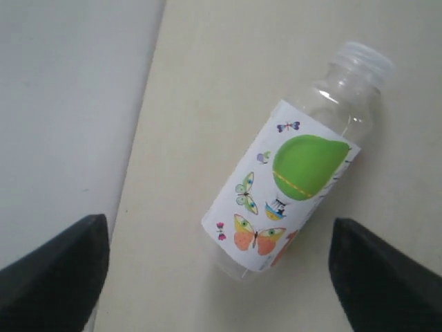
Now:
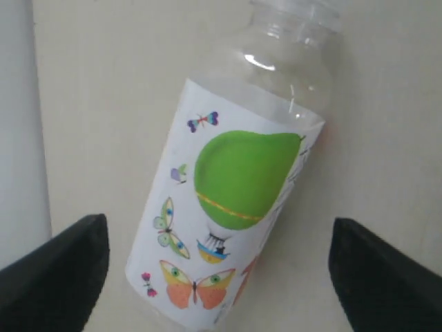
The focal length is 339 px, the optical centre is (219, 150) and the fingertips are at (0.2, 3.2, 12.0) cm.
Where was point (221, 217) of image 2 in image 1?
[286, 189]
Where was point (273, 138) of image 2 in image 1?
[332, 143]
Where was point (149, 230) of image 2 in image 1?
[230, 193]
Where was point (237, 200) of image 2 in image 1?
[299, 180]
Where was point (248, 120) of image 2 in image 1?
[319, 129]
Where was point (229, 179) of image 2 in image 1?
[298, 165]
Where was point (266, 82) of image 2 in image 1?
[333, 110]
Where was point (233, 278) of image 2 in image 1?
[282, 236]
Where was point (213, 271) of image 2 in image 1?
[272, 226]
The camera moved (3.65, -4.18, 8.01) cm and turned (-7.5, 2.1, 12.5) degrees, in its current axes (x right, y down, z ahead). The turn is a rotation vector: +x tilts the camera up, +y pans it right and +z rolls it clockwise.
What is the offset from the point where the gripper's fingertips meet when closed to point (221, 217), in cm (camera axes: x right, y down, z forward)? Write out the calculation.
Match in image 1: (286, 189)
Lens distortion: small
Without the rotation = (286, 189) rotated by (7.5, -2.1, -12.5) degrees = (275, 131)
Shift in y = 131 - 217 = -86 px
Pixels from centre = 131 - 150 = -19 px
Depth = (focal length * move down - pixels from centre * move ahead) / shift = (339 * (-4.18) - (-19) * 8.01) / (-86) = (-1417.02 - (-152.19)) / (-86) = -1264.83 / (-86) = 14.7 cm
Right of the camera = (x - centre x) * depth / focal length = (221 - 219) * 14.7 / 339 = 0.1 cm
Down from the camera = (y - centre y) * depth / focal length = (217 - 150) * 14.7 / 339 = 2.9 cm
From the fingertips = (right, down, depth) - fingertips = (0.1, 2.9, 14.7) - (0.2, 3.2, 12.0) = (-0.1, -0.3, 2.7) cm
Would the fingertips close on that exact spot? no
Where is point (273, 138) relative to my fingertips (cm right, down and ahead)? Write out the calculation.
Match in image 1: (332, 143)
Lens distortion: small
Without the rotation = (332, 143) rotated by (7.5, -2.1, -12.5) degrees = (311, 76)
Shift in y = 76 - 138 = -62 px
Pixels from centre = 76 - 150 = -74 px
Depth = (focal length * move down - pixels from centre * move ahead) / shift = (339 * (-4.18) - (-74) * 8.01) / (-62) = (-1417.02 - (-592.74)) / (-62) = -824.28 / (-62) = 13.3 cm
Right of the camera = (x - centre x) * depth / focal length = (273 - 219) * 13.3 / 339 = 2.1 cm
Down from the camera = (y - centre y) * depth / focal length = (138 - 150) * 13.3 / 339 = -0.5 cm
From the fingertips = (right, down, depth) - fingertips = (2.1, -0.5, 13.3) - (0.2, 3.2, 12.0) = (1.9, -3.7, 1.3) cm
Would the fingertips close on that exact spot? no
